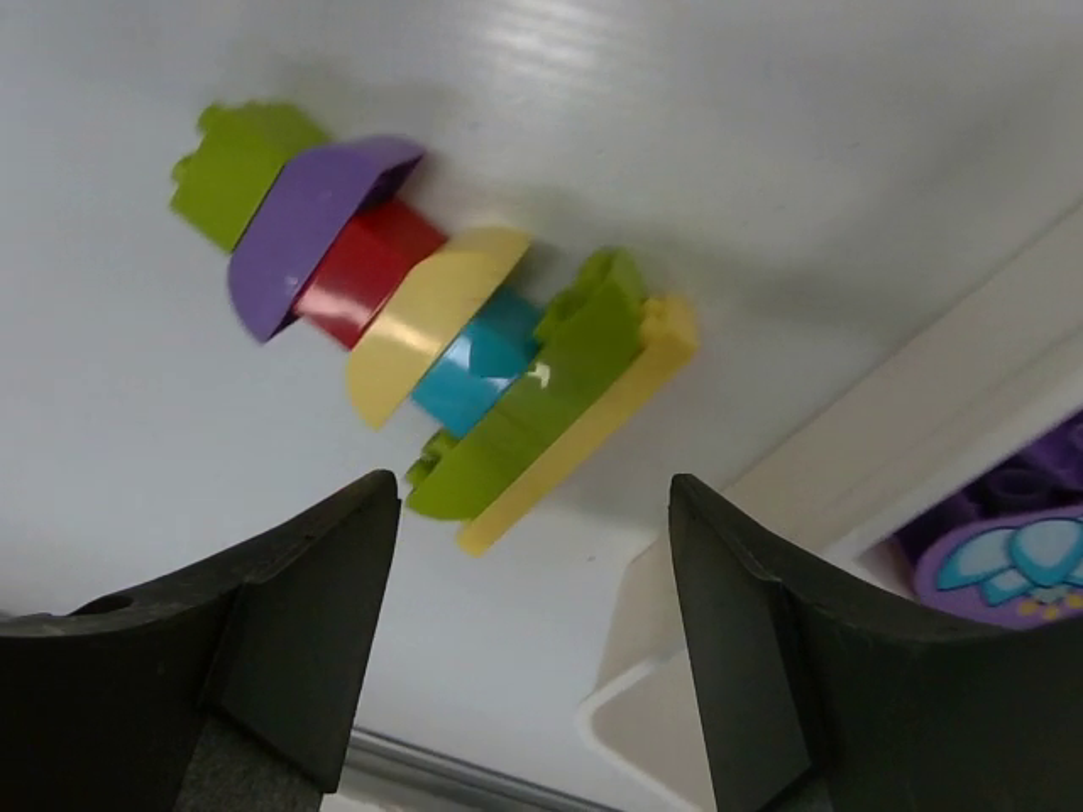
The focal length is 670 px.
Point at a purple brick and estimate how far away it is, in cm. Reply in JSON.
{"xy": [332, 181], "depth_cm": 15.8}
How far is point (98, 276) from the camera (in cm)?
21.7
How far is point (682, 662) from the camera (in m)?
0.235
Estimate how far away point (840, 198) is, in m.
0.171
